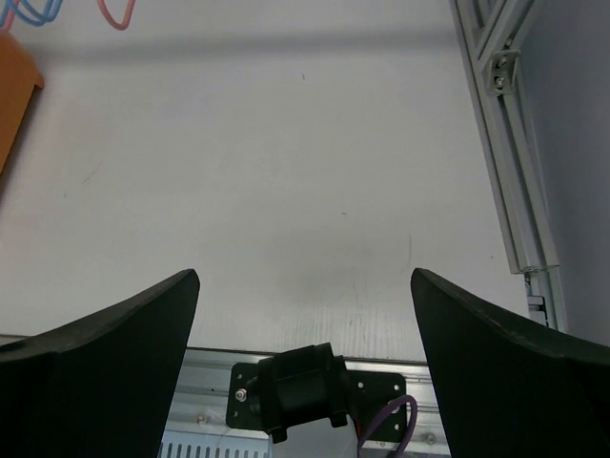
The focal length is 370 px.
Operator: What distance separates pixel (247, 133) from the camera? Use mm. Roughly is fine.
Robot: About 557 millimetres from the camera.
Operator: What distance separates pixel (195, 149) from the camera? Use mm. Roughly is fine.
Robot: About 555 millimetres from the camera.
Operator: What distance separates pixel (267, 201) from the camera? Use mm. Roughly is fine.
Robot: About 514 millimetres from the camera.
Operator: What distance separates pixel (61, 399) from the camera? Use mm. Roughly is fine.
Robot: About 69 millimetres from the camera.
